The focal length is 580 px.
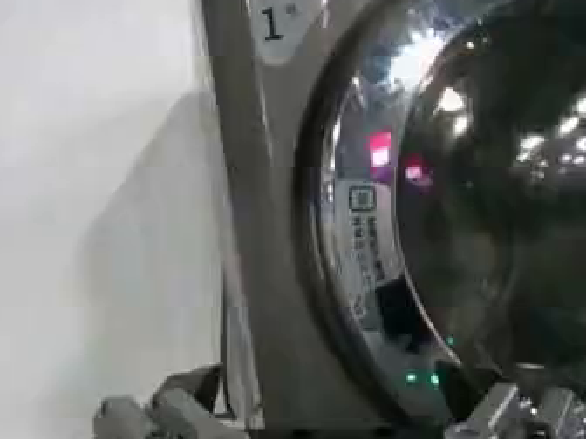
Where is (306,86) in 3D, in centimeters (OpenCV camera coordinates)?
(1.3, -13.2, 58.0)

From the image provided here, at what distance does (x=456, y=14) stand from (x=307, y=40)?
0.148 m

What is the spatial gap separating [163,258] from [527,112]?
2.709 ft

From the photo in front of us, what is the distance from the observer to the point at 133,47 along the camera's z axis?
1.278 meters

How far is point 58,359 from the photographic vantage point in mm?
1155

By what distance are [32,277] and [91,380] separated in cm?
24.0

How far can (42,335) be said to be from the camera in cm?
115.5

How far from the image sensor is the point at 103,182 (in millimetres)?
1224

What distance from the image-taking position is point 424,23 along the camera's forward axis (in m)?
0.562

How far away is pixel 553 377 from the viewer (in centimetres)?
59.5

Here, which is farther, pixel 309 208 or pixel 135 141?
pixel 135 141

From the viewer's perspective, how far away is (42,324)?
115.9 centimetres

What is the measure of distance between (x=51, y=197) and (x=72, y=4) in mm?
424

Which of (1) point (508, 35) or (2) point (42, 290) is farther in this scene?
(2) point (42, 290)

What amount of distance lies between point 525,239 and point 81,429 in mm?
948

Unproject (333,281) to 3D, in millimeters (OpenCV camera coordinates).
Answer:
(38, 57, 530)

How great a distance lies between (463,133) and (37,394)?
0.973 meters

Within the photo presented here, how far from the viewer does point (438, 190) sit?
60.2 centimetres

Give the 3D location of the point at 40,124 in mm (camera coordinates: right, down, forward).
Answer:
(-523, -196, 1216)

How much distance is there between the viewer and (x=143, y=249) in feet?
4.003

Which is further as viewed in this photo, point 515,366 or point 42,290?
point 42,290
